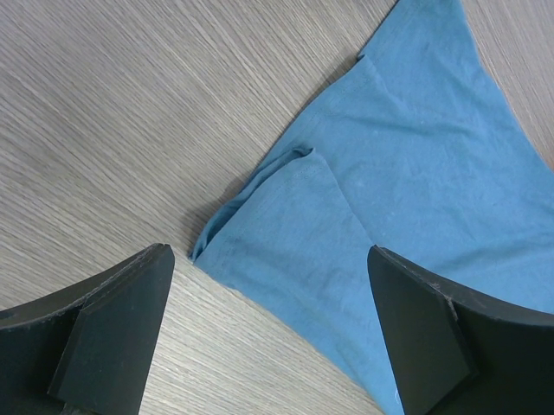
- How far should the hand move laterally to line up with the blue cloth at (410, 159)?
- Right by 5 inches.
- Along the line the hand is pointing, how far ahead of the fingertips does the blue cloth at (410, 159) lie?
- 7 inches.
